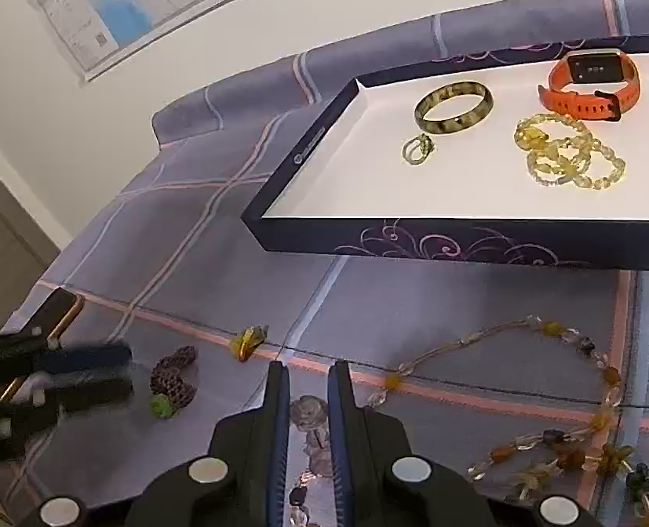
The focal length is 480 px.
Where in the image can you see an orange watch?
(591, 84)

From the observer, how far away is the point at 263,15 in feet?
1.654

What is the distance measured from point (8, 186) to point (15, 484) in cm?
134.4

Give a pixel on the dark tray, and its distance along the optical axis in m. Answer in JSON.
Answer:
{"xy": [497, 241], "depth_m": 0.219}

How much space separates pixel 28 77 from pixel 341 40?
2.531 ft

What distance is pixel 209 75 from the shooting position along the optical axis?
62.0 cm

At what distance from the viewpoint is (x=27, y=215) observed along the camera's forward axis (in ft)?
4.438

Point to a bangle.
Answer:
(453, 107)

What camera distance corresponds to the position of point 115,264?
0.439 metres

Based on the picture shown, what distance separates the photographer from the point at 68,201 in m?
1.246

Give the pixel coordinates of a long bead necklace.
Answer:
[559, 441]

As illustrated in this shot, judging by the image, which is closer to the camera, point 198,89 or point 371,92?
point 371,92

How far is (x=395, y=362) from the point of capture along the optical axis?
0.219 m

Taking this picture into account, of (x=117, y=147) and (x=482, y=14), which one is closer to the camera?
(x=482, y=14)

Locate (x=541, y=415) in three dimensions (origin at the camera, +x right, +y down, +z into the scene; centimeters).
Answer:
(8.4, 5.8, 16.6)

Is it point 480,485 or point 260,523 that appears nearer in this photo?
point 260,523

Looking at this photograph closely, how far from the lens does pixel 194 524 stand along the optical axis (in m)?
0.065

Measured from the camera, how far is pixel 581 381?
0.547 ft

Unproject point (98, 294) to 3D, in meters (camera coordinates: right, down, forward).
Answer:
(-0.210, 0.030, 0.415)

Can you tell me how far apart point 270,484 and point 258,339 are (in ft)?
0.641

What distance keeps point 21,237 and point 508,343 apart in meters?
1.565
